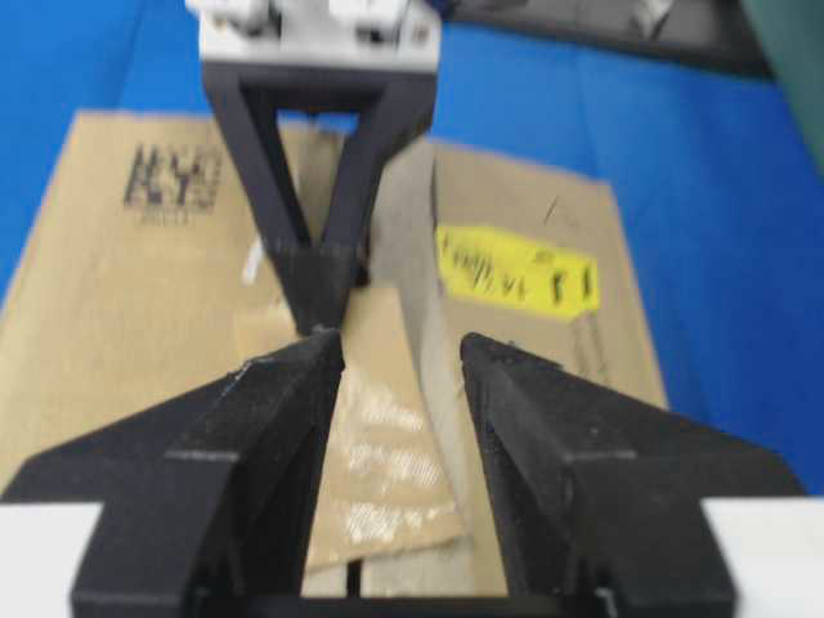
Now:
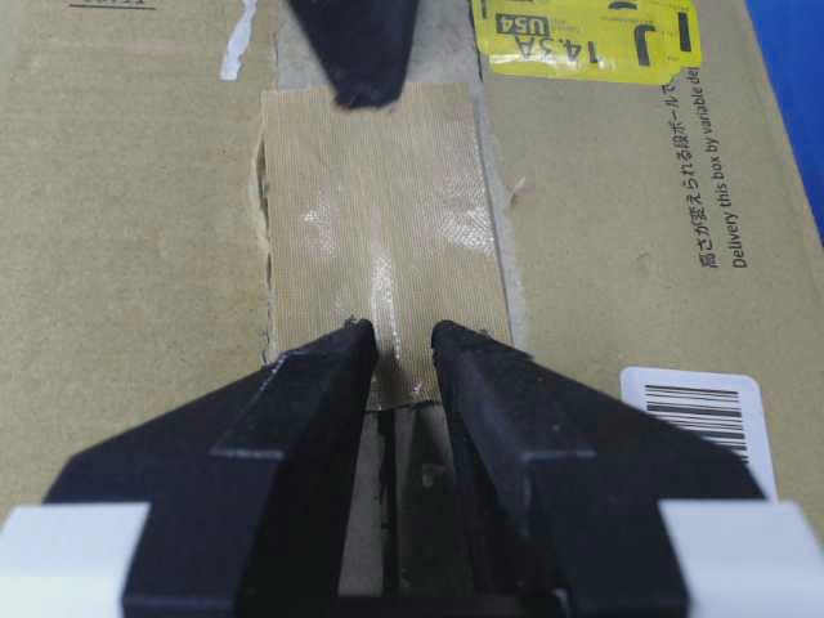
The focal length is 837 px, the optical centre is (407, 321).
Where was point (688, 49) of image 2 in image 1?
[588, 296]
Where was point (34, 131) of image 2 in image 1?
[93, 306]
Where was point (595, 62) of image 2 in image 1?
[523, 297]
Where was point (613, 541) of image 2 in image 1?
on the gripper
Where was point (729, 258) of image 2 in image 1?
hidden
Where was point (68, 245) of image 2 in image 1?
[111, 393]
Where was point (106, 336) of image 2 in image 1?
hidden
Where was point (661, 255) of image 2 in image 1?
hidden
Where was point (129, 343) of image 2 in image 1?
hidden
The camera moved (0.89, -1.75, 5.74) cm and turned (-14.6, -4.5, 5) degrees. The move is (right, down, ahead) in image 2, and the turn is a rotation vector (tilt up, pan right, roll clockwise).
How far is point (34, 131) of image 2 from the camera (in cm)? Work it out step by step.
Match in image 1: (93, 306)
Lens distortion: small
Corrected for the turn = (93, 306) rotated by (14.6, 4.5, -5) degrees = (148, 116)
Parallax in x = 148 - 34 = 114 px
Pixels from centre = 148 - 407 = -259 px
Depth = (focal length * move right - pixels from centre * move ahead) / parallax = (837 * 0.89 - (-259) * 5.74) / 114 = (744.93 - (-1486.66)) / 114 = 2231.59 / 114 = 19.6 cm
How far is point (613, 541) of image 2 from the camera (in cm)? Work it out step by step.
Match in image 1: it moves with the camera, so can't triangulate
Estimated depth: about 8.2 cm
